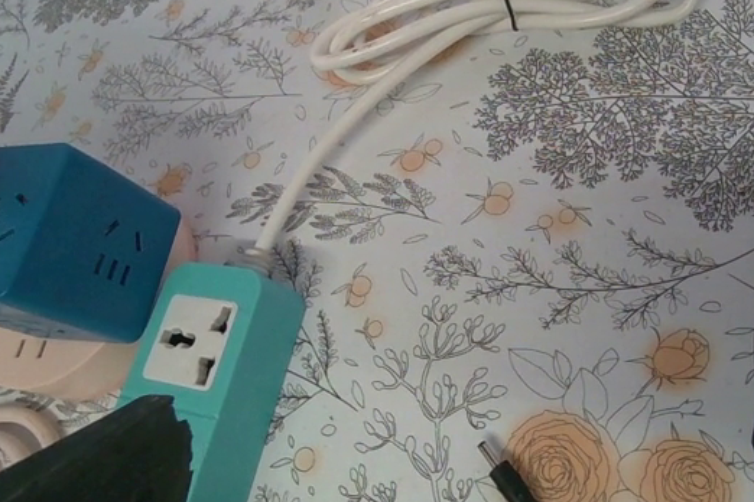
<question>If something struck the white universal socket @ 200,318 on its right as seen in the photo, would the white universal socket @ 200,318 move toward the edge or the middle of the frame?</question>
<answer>the edge</answer>
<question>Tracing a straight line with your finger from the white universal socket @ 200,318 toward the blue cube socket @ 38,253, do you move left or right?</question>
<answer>left</answer>
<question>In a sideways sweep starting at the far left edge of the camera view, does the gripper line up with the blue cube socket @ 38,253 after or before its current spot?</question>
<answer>before</answer>
